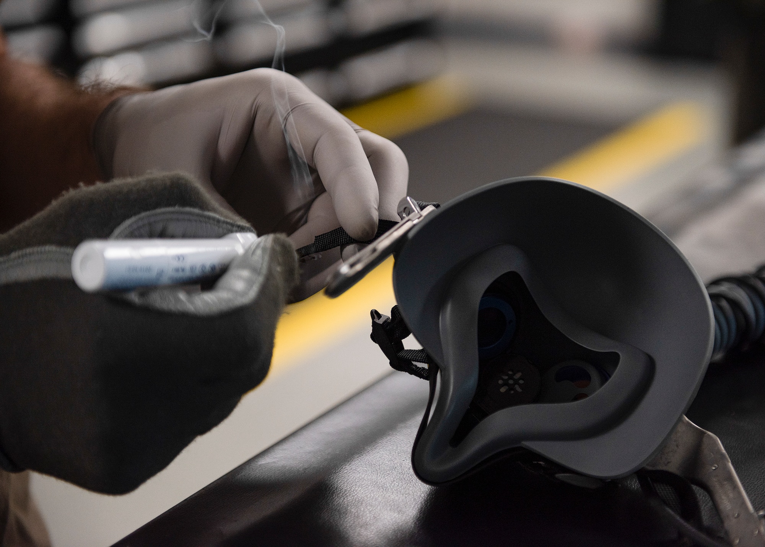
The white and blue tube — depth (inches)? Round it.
About 15 inches.
